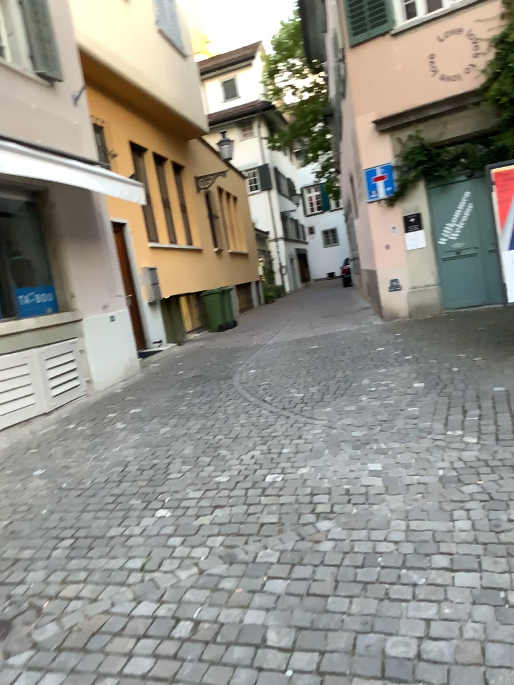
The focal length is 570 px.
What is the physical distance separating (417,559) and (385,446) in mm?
1470

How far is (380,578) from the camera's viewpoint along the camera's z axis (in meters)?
2.40

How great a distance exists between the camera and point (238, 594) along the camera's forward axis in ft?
7.91

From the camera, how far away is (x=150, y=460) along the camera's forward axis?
427 cm

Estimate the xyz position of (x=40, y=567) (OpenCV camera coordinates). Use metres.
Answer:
(-1.09, 1.18, 2.87)

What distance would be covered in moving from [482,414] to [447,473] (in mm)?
1124

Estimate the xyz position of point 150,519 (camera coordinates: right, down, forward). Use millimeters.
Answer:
(-609, 1059, 3260)

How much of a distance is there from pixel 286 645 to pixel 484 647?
0.68 m

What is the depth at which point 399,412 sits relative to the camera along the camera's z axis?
466cm

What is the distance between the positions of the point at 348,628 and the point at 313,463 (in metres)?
1.73

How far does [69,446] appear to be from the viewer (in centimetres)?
482

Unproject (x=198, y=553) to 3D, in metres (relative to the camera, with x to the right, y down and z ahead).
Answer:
(-0.28, 1.08, 2.80)

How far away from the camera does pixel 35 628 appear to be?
2.38 meters

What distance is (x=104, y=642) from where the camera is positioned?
220 cm

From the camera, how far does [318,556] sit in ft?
8.63

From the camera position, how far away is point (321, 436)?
437cm
